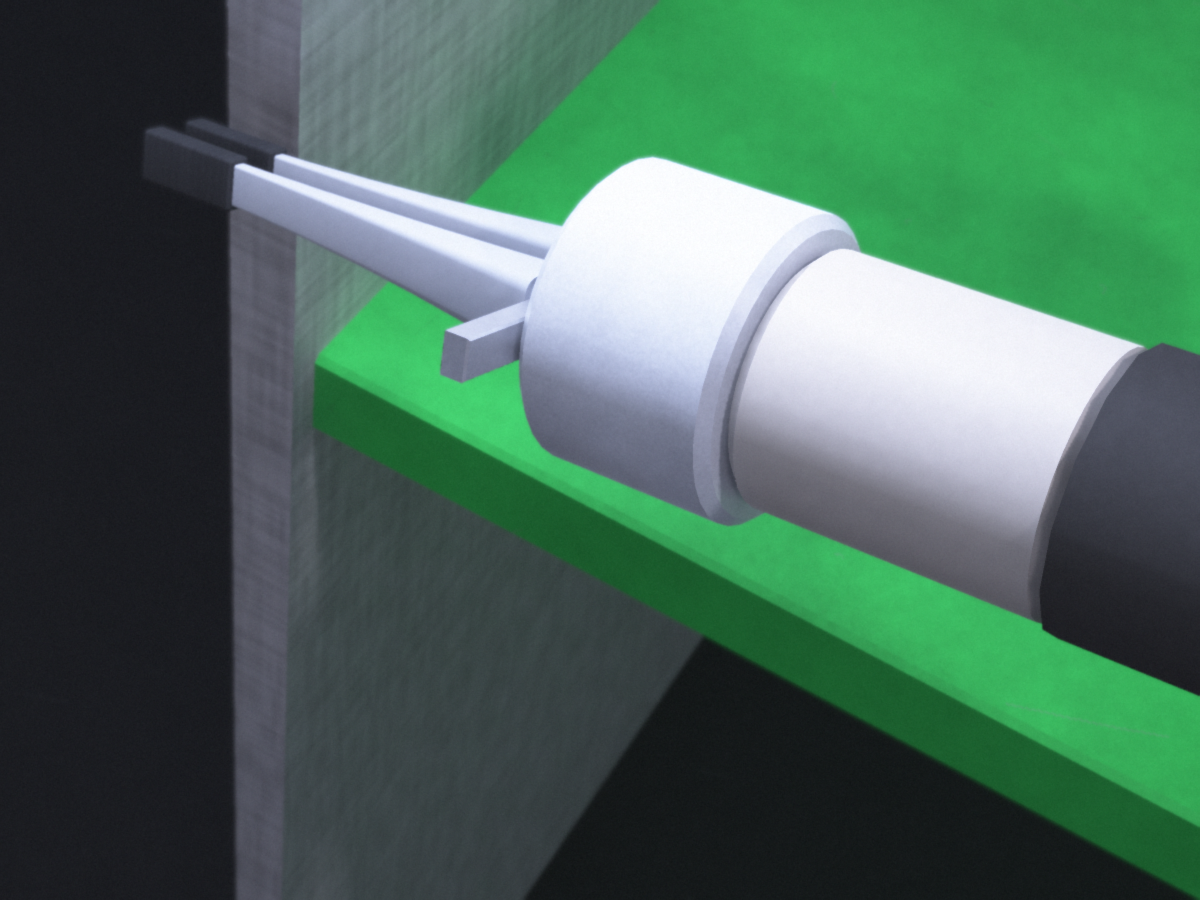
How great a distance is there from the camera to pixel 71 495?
134.7 centimetres

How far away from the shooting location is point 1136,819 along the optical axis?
20.43 inches

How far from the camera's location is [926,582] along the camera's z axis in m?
0.545

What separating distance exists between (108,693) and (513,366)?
29.51 inches

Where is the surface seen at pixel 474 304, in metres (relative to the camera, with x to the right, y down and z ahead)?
(-0.025, -0.029, 0.422)

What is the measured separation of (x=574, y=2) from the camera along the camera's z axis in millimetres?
620

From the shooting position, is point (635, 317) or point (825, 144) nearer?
point (635, 317)

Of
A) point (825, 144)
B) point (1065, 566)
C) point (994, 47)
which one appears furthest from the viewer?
point (994, 47)

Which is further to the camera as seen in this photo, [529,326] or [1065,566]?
[529,326]

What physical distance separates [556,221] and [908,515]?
0.264 m

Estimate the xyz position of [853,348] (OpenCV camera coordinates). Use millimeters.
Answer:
(45, -18, 375)

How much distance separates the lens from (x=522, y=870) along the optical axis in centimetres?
116.1

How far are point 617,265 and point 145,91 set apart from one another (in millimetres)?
1282

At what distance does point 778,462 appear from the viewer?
38.3cm

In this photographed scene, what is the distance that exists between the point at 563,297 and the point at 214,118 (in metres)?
1.250

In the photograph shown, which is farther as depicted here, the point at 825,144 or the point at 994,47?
the point at 994,47

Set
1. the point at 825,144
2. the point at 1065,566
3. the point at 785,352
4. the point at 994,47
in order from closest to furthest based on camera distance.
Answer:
the point at 1065,566 → the point at 785,352 → the point at 825,144 → the point at 994,47

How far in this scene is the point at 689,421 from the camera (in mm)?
384

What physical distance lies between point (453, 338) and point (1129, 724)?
224 millimetres

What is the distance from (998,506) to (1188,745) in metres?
0.190

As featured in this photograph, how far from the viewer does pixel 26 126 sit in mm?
1562

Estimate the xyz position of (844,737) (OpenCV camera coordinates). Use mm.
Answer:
(150, 176, 1301)

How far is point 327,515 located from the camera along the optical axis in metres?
0.633
